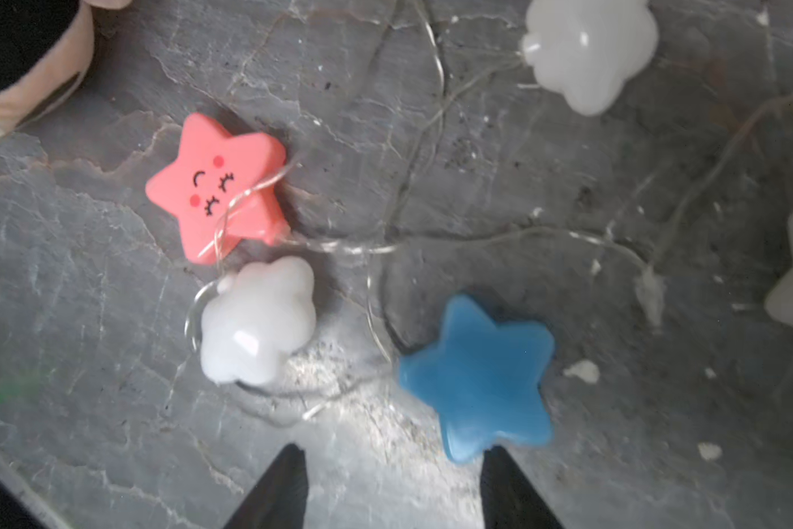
Which side edge of the image is the white cloud not nearer to than the dark blue star near <481, 382>, right or left?
A) right
B) left
A) right
To line the white cloud up vertically with the dark blue star near <481, 382> in the picture, must the white cloud slide to the right?
A) no
B) yes
B) yes
To push the pink star near <220, 188> aside, should the gripper travel along the left or right part of the frame?
A) right
B) left
B) left
